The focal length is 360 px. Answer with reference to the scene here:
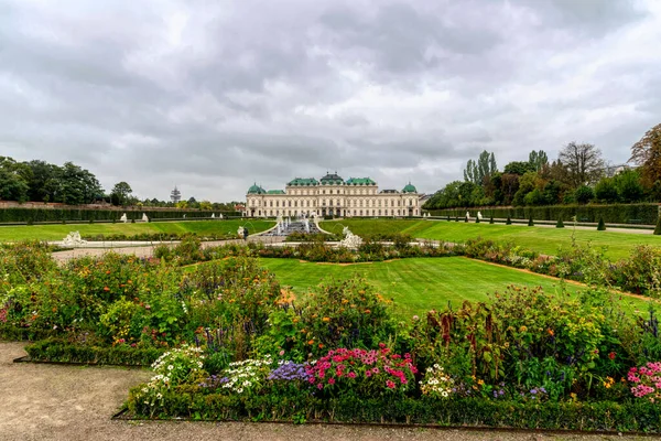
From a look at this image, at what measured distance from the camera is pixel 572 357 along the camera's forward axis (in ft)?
12.4

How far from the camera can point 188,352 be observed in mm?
4289

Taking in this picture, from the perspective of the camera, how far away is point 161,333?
5.28m

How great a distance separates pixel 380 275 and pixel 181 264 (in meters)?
7.88

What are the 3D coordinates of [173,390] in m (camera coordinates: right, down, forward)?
(-1.64, 1.78, 3.73)

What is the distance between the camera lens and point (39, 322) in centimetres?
602

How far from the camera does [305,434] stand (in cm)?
336

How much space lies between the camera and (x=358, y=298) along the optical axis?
4578 millimetres

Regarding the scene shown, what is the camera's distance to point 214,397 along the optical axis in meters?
3.62

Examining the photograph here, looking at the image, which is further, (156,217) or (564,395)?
(156,217)

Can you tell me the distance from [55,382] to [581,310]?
6.32 metres

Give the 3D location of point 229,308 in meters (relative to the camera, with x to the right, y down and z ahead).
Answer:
(-1.46, 1.27, 5.18)

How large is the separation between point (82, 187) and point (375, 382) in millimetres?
68146

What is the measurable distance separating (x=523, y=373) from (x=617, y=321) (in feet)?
5.14

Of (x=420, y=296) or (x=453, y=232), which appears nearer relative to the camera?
(x=420, y=296)

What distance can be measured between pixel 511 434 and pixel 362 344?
5.38 feet

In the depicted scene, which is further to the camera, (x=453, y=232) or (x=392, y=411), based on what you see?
(x=453, y=232)

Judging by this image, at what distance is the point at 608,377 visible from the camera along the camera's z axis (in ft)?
12.4

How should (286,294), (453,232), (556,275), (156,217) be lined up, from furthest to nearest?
(156,217), (453,232), (556,275), (286,294)

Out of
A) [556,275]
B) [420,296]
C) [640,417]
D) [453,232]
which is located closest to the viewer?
[640,417]

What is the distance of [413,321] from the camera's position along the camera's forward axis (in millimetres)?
4832

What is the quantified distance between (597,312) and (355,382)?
292 cm

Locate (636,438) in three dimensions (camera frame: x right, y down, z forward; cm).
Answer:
(285, 203, 333)
